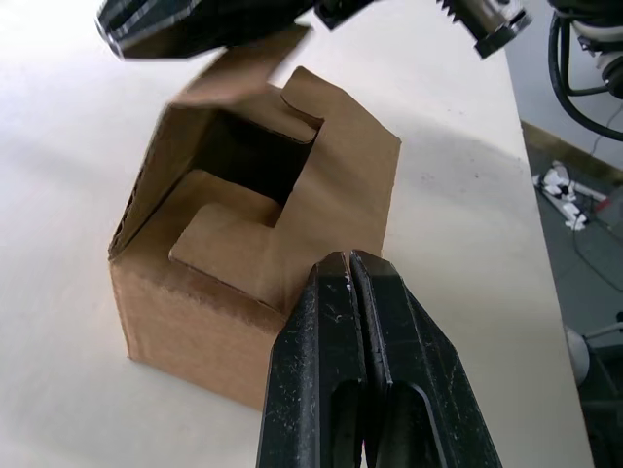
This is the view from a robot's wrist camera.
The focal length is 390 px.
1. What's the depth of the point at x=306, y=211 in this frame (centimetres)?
11.0 centimetres.
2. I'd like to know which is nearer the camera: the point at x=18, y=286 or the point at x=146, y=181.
The point at x=146, y=181 is in front.
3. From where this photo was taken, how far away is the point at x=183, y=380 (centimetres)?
Its depth is about 13.9 centimetres.
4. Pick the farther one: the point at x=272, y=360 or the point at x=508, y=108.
Probably the point at x=508, y=108.
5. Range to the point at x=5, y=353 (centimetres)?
The camera is 12.9 centimetres from the point at x=5, y=353.
